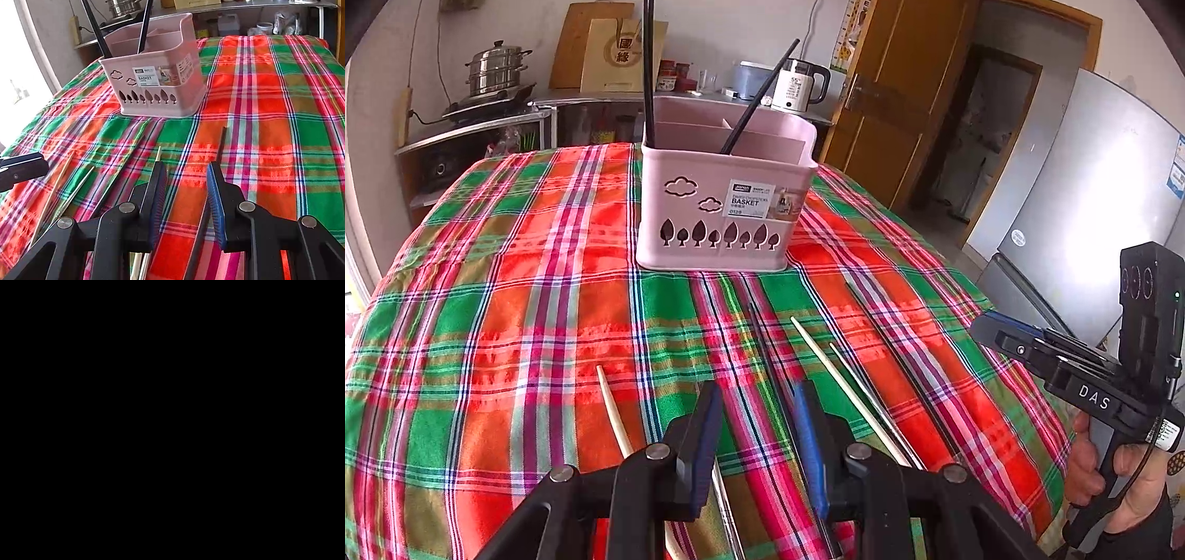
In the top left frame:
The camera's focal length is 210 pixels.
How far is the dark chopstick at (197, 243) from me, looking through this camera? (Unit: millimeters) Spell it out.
One hundred seventy-two millimetres
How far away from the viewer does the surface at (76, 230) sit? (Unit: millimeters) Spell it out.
Seventy millimetres
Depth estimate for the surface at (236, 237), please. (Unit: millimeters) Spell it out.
Sixty-eight millimetres
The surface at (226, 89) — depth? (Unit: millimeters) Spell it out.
Three hundred thirty-nine millimetres
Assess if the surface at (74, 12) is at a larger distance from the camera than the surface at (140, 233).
Yes
